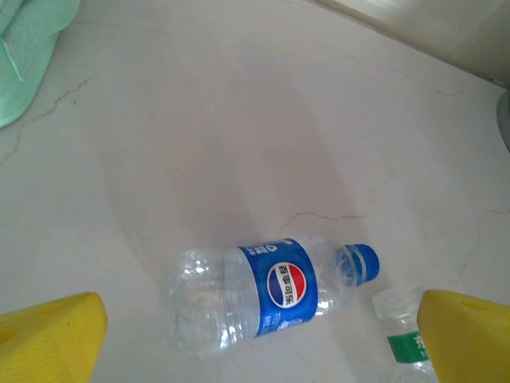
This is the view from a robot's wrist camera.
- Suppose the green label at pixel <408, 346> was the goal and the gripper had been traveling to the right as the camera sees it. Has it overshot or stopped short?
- stopped short
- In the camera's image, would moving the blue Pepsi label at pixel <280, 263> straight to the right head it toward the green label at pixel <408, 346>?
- yes
